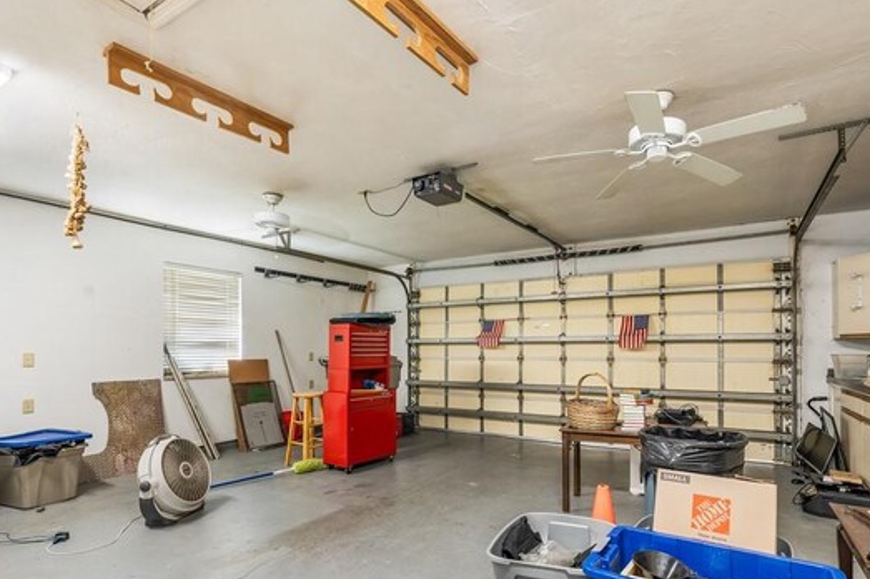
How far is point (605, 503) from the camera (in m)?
2.793
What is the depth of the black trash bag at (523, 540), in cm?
216.8
